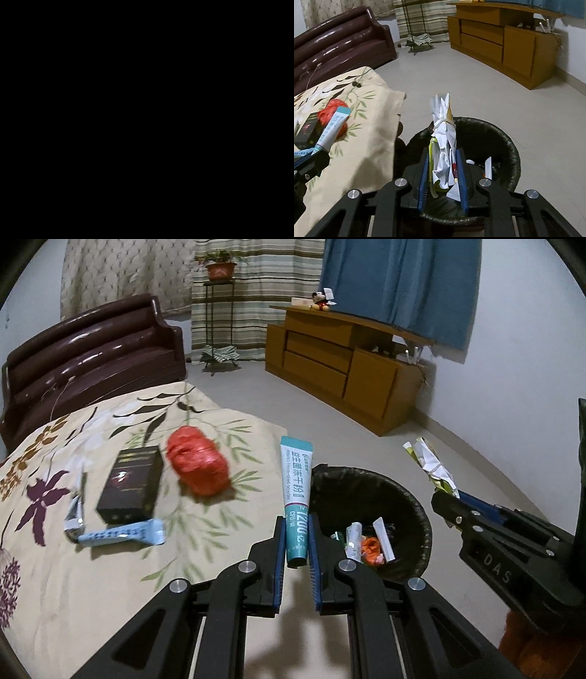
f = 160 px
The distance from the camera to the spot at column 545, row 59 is one hundred three centimetres.
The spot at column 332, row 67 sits one hundred forty-nine centimetres from the camera.
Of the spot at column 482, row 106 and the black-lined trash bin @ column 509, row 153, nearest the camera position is the black-lined trash bin @ column 509, row 153.
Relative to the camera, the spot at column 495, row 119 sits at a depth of ninety-nine centimetres.
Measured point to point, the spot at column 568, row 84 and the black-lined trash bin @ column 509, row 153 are one hundred fifty-two centimetres apart.
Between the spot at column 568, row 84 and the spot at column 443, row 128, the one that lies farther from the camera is the spot at column 568, row 84.
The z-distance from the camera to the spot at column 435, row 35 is two hundred nineteen centimetres.
